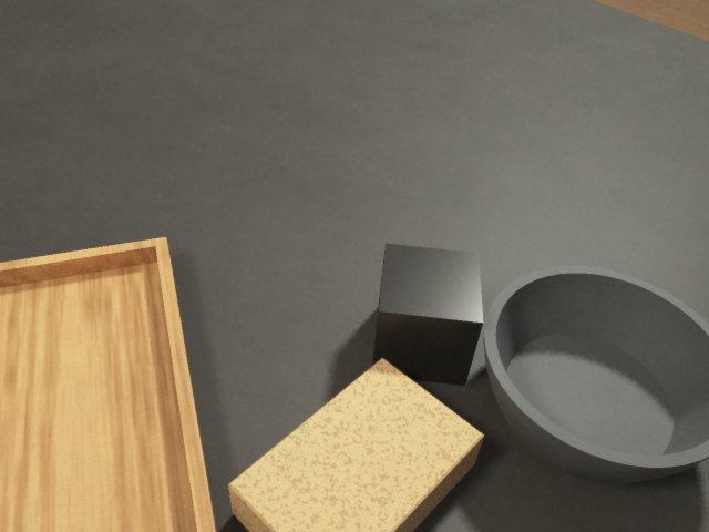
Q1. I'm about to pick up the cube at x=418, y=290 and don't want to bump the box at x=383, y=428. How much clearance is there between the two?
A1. 0.7 cm.

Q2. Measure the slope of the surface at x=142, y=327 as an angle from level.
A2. 0 degrees.

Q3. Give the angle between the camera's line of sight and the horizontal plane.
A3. 43 degrees.

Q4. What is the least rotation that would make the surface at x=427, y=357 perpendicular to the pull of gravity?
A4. 90 degrees.

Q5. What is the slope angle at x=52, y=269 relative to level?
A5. 90 degrees.

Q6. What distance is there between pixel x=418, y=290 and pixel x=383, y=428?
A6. 5.9 cm.

